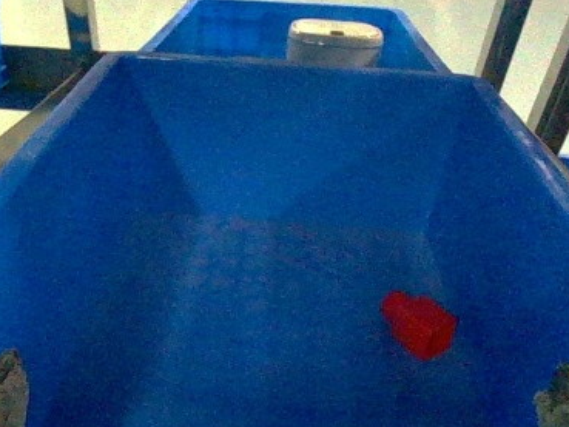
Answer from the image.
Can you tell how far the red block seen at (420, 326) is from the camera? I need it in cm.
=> approx. 49.4 cm
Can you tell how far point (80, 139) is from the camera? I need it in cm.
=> approx. 46.0 cm
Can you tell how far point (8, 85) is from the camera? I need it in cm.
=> approx. 104.1 cm
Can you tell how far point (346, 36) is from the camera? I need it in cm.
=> approx. 86.1 cm
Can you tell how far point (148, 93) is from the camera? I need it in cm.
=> approx. 59.6 cm
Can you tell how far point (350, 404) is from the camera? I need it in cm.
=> approx. 45.7 cm
